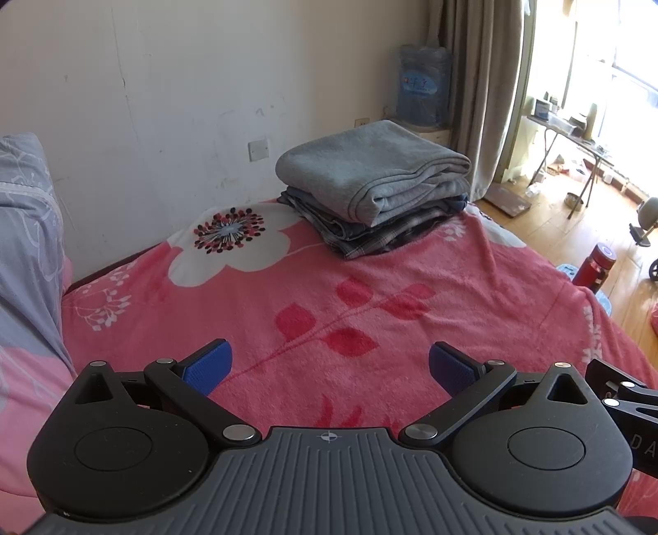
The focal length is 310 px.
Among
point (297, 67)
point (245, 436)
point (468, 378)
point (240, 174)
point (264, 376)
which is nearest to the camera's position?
point (245, 436)

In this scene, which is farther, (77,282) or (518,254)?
(77,282)

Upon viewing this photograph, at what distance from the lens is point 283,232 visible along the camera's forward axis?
0.45 meters

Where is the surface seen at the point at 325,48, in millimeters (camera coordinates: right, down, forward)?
(-22, -876, 1009)

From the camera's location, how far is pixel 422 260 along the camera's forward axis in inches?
15.86

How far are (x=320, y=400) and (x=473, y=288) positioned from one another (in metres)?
0.24

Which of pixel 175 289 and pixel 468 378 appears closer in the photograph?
pixel 468 378

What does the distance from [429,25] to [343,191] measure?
134.7 centimetres

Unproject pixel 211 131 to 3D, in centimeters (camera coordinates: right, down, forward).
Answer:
(-44.9, -51.3, 101.9)

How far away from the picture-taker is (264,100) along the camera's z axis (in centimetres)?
104.5

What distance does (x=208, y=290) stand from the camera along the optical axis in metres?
0.37

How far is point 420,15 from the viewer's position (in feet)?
3.39

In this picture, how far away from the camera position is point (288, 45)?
93.7 centimetres

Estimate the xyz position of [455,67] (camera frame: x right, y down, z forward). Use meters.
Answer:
(0.553, -0.887, 1.075)

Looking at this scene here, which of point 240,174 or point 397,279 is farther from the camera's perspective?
point 240,174

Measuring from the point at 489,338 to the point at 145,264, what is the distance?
1.549ft

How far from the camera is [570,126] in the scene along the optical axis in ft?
3.75

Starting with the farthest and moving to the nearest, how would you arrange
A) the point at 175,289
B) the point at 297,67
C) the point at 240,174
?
the point at 240,174 → the point at 297,67 → the point at 175,289

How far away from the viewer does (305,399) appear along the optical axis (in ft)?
0.90

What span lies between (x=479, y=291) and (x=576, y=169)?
253.1 cm

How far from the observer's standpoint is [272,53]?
3.059ft

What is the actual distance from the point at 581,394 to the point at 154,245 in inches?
55.20

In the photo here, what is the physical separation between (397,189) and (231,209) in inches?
11.64
